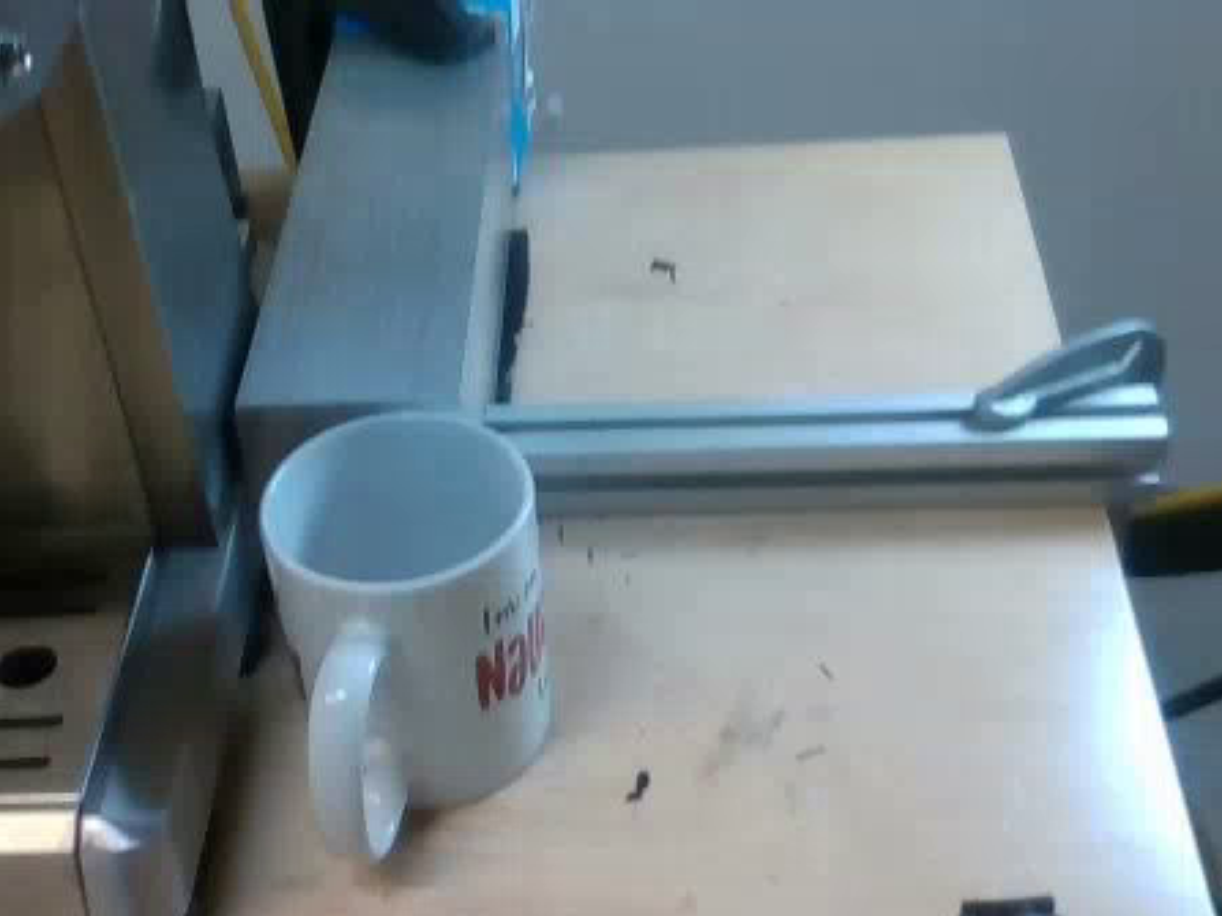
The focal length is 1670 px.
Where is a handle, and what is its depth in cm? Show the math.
Pixel: (354, 758)
Endpoints: (338, 637), (368, 859)
Apparent span = √((368 - 338)² + (859 - 637)²) = 224 px
Real span ≈ 6.5 cm
Depth = focal length × real span / apparent span = 1670 × 6.5 / 224 = 48.5 cm
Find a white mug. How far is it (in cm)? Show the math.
Pixel: (400, 520)
Endpoints: (379, 415), (454, 802)
Apparent span = √((454 - 379)² + (802 - 415)²) = 394 px
Real span ≈ 12.1 cm
Depth = focal length × real span / apparent span = 1670 × 12.1 / 394 = 51.3 cm
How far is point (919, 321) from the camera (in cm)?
68.6
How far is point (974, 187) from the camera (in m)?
0.75
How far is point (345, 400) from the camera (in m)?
0.54
